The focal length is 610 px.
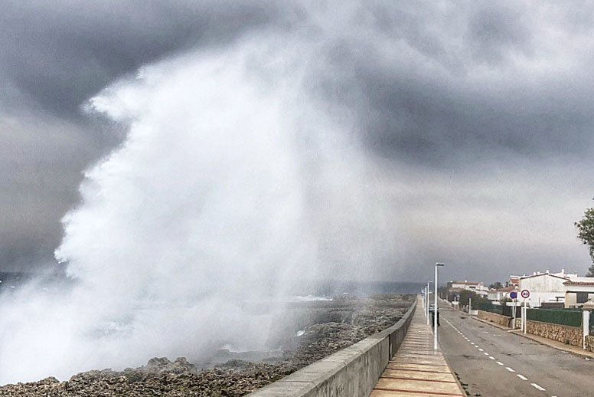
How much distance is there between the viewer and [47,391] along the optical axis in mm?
16125

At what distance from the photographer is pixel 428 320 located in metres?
52.9

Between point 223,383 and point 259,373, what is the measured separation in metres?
2.11

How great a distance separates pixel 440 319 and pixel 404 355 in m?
51.4

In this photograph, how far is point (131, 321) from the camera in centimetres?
5288

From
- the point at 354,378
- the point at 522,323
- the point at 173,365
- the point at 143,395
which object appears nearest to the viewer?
the point at 354,378

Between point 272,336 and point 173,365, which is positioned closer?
point 173,365

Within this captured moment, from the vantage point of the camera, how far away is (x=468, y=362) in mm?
23922

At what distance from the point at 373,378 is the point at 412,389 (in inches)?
37.5

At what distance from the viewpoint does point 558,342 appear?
38.4m

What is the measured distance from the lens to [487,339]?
41.7 metres

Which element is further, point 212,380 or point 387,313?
point 387,313

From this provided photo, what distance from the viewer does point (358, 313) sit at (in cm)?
6769

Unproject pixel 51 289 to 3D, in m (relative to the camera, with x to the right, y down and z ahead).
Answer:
(-21.51, 7.95, 53.34)

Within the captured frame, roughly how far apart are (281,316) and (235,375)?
56.4 meters

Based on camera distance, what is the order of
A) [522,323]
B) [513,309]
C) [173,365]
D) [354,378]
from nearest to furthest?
[354,378]
[173,365]
[522,323]
[513,309]

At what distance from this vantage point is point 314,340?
35844mm

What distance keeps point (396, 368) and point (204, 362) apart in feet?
48.4

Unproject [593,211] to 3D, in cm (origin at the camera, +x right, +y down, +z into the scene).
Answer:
(3627, 164, 7438)

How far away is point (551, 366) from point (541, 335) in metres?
23.3

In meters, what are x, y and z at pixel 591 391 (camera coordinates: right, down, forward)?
(7.72, 5.05, 15.95)

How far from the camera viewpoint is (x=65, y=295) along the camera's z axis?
146 feet

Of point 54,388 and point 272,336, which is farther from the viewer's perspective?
point 272,336
